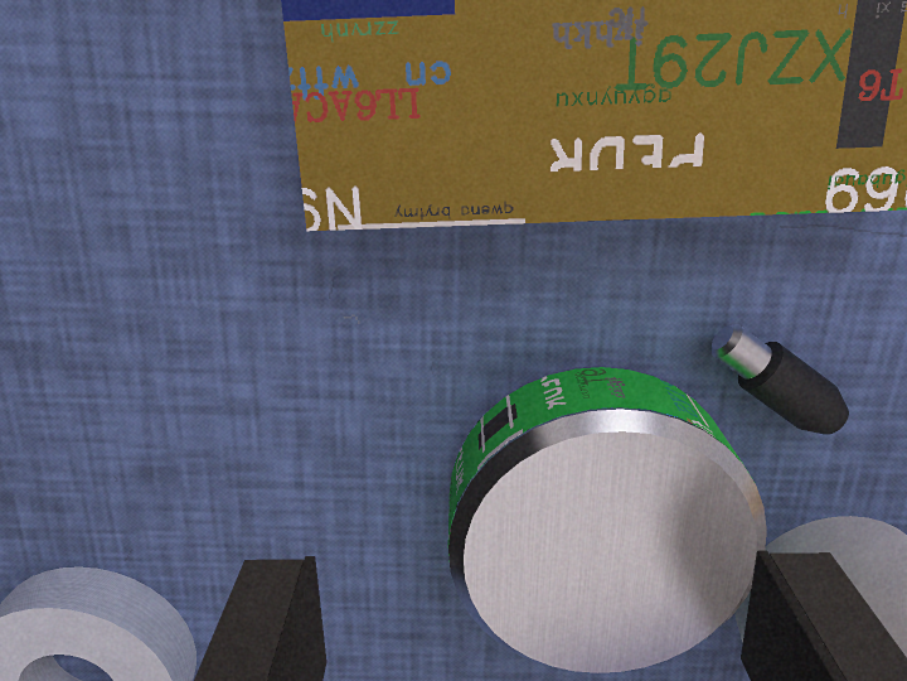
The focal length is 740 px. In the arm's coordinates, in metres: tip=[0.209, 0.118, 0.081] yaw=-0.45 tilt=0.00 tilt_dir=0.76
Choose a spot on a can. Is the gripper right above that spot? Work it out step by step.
Can: at (601, 521)
Where the gripper would land: (500, 357)
Gap right in the picture ≈ 0.024 m
Gap up in the picture ≈ -0.032 m
Picture right, in the arm's axes = (cos(yaw), sin(yaw)) = (cos(-0.45), sin(-0.45)) = (0.900, -0.435)
Picture up, in the arm's axes = (-sin(yaw), cos(yaw)) = (0.435, 0.900)
Move = gap right · picture right + gap up · picture up = 0.024 · (0.900, -0.435) + (-0.032) · (0.435, 0.900) = (0.008, -0.039) m
Target = tip + move = (0.209, 0.118) + (0.008, -0.039) = (0.217, 0.079) m
Distance to move = √(0.008² + (-0.039)²) = 0.040 m
Lined up (within 0.02 m)? 0.040 ≥ 0.02, so no
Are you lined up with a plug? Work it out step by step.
Plug: at (781, 381)
Where the gripper would land: (500, 357)
Gap right in the picture ≈ 0.073 m
Gap up in the picture ≈ -0.002 m
Picture right, in the arm's axes = (cos(yaw), sin(yaw)) = (cos(-0.45), sin(-0.45)) = (0.900, -0.435)
Picture up, in the arm's axes = (-sin(yaw), cos(yaw)) = (0.435, 0.900)
Move = gap right · picture right + gap up · picture up = 0.073 · (0.900, -0.435) + (-0.002) · (0.435, 0.900) = (0.065, -0.034) m
Target = tip + move = (0.209, 0.118) + (0.065, -0.034) = (0.274, 0.084) m
Distance to move = √(0.065² + (-0.034)²) = 0.073 m
Lined up (within 0.02 m)? 0.073 ≥ 0.02, so no
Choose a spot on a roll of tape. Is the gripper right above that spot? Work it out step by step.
Roll of tape: at (92, 628)
Where the gripper would land: (500, 357)
Gap right in the picture ≈ -0.125 m
Gap up in the picture ≈ -0.078 m
Picture right, in the arm's axes = (cos(yaw), sin(yaw)) = (cos(-0.45), sin(-0.45)) = (0.900, -0.435)
Picture up, in the arm's axes = (-sin(yaw), cos(yaw)) = (0.435, 0.900)
Move = gap right · picture right + gap up · picture up = -0.125 · (0.900, -0.435) + (-0.078) · (0.435, 0.900) = (-0.146, -0.016) m
Target = tip + move = (0.209, 0.118) + (-0.146, -0.016) = (0.063, 0.102) m
Distance to move = √((-0.146)² + (-0.016)²) = 0.147 m
Lined up (within 0.02 m)? 0.147 ≥ 0.02, so no
